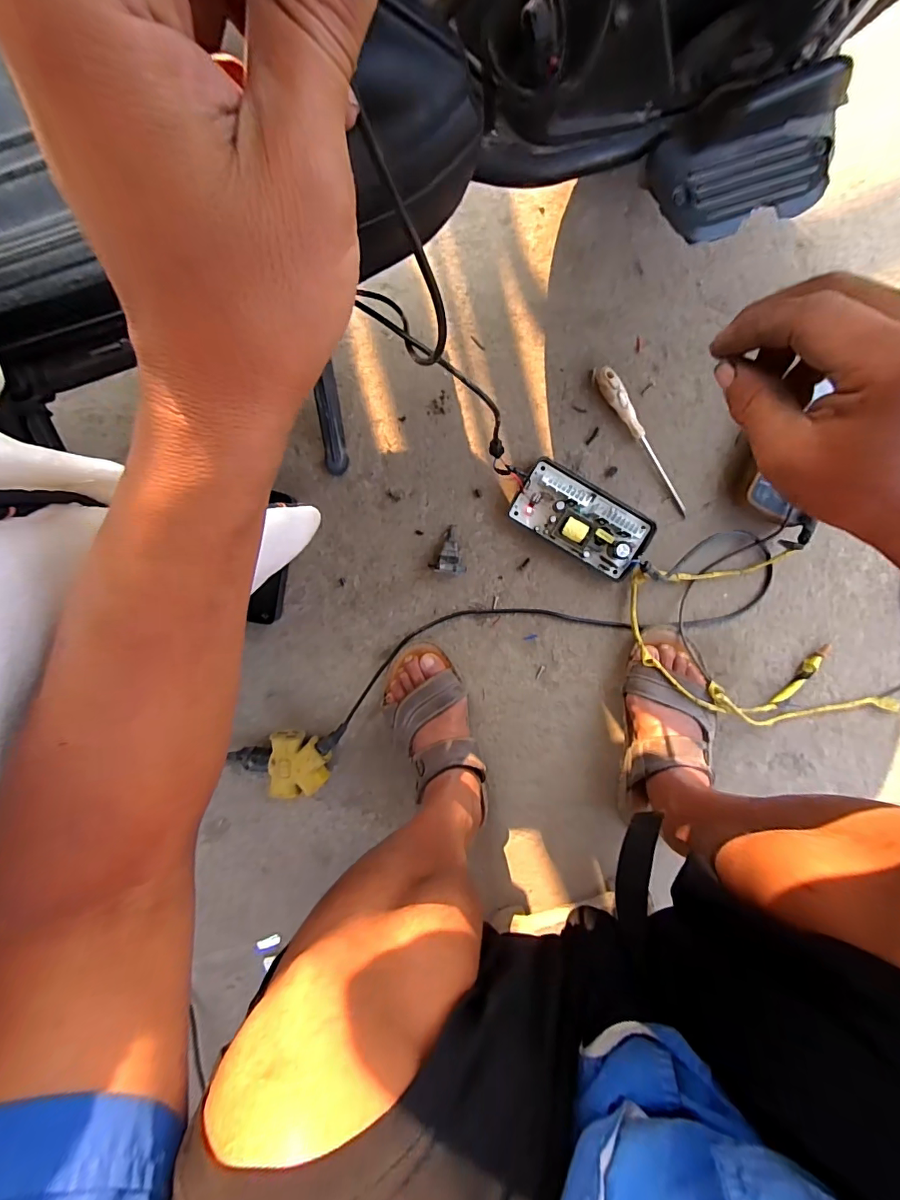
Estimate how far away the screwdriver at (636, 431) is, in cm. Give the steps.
Opposite edges: (592, 371), (686, 512)
Actual size across the view ≈ 21.1 cm
Size in pixels = √((686 - 592)² + (512 - 371)²) = 169 px
Focal length ≈ 460 px
Depth = focal length × actual size / size in pixels = 460 × 21.1 / 169 = 57.4 cm
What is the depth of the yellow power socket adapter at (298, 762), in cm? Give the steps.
Opposite edges: (296, 732), (296, 799)
Actual size across the view ≈ 9.2 cm
Size in pixels = 799 - 732 = 67 px
Depth = focal length × actual size / size in pixels = 460 × 9.2 / 67 = 63.2 cm
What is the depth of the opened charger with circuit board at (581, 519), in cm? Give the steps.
Opposite edges: (522, 481), (642, 554)
Actual size across the view ≈ 17.9 cm
Size in pixels = √((642 - 522)² + (554 - 481)²) = 140 px
Depth = focal length × actual size / size in pixels = 460 × 17.9 / 140 = 58.8 cm
